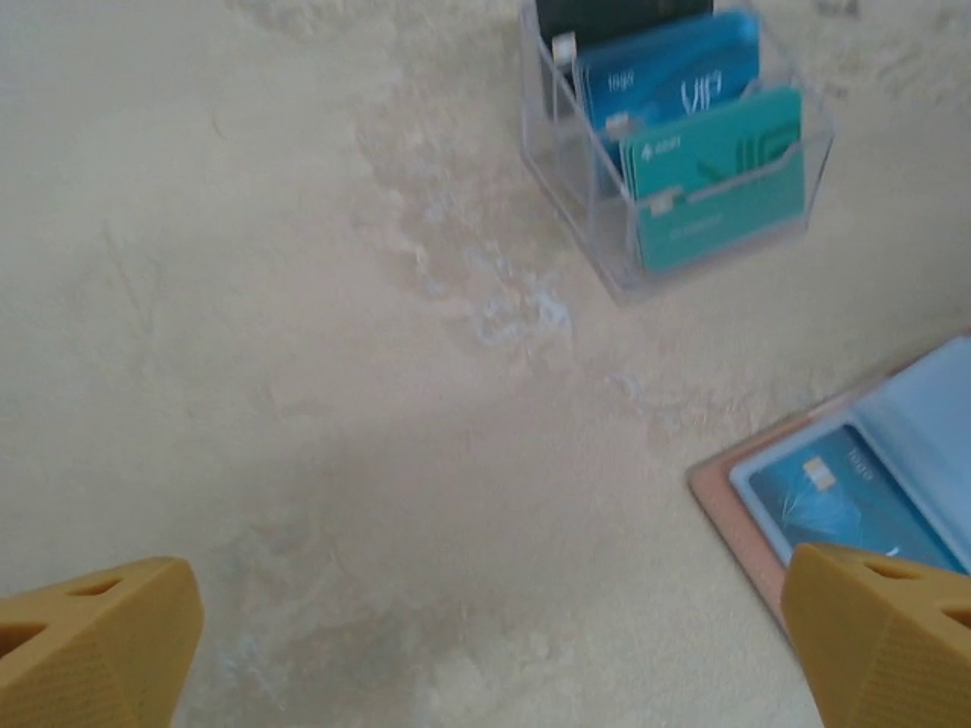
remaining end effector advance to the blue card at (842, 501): 10.2 centimetres.
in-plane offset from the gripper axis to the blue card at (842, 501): Right by 13.2 centimetres / down by 6.9 centimetres.
